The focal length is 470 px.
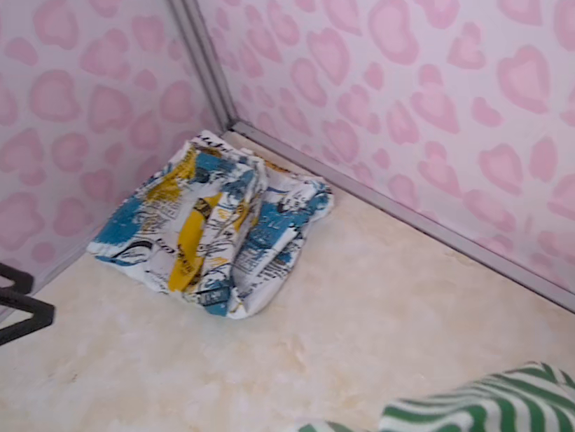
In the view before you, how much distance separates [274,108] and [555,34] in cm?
49.2

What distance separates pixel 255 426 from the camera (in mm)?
529

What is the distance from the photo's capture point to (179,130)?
0.904 meters

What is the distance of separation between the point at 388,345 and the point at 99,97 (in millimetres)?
565

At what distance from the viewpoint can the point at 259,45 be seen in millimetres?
737

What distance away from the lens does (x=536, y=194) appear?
494 mm

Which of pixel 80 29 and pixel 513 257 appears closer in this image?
pixel 513 257

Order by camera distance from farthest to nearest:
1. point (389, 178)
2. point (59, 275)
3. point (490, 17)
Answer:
point (59, 275) → point (389, 178) → point (490, 17)

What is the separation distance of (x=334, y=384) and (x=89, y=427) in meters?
0.293

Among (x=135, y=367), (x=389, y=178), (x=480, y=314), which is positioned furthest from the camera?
(x=389, y=178)

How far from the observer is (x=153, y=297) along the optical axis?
0.691 m

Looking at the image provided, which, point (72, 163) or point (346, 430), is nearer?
point (346, 430)

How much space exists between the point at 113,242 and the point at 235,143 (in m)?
0.260

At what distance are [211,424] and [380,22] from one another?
465mm

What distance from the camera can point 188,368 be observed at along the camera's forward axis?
1.977ft

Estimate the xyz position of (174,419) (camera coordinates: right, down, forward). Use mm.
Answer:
(-127, 223, 564)

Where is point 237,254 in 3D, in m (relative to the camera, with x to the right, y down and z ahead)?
(-0.063, 0.052, 0.666)

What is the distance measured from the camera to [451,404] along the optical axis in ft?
0.297

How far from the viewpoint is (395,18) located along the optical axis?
0.508 metres

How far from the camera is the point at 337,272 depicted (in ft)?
2.077

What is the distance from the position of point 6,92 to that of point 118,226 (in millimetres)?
213

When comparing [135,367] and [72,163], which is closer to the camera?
[135,367]

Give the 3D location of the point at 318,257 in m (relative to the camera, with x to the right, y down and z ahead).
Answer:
(0.048, 0.055, 0.658)
